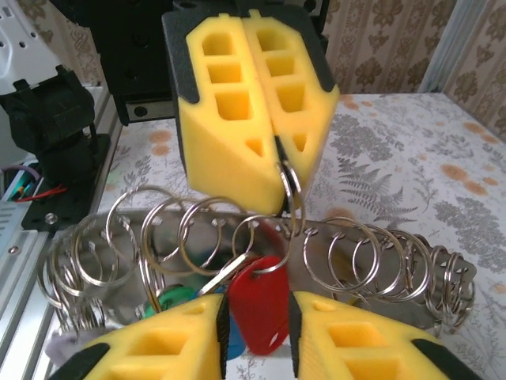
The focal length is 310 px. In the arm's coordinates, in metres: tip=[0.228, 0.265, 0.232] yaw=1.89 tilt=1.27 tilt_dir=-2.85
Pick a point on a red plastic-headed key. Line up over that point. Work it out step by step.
Red plastic-headed key: at (256, 325)
Going straight down, the gripper lands at: (254, 334)
Error right in the picture ≈ 0.001 m
Error up in the picture ≈ 0.003 m
Picture right, in the arm's axes = (cos(yaw), sin(yaw)) = (cos(1.89), sin(1.89)) = (-0.314, 0.949)
Picture up, in the arm's axes = (-sin(yaw), cos(yaw)) = (-0.949, -0.314)
Move = error right * picture right + error up * picture up = 0.001 * (-0.314, 0.949) + 0.003 * (-0.949, -0.314) = (-0.003, 0.000) m
Goal = tip + move = (0.228, 0.265) + (-0.003, 0.000) = (0.225, 0.265) m
Distance to move = sqrt((-0.003)^2 + 0.000^2) = 0.003 m
Lined up before the move (within 0.02 m)? 0.003 < 0.02, so yes
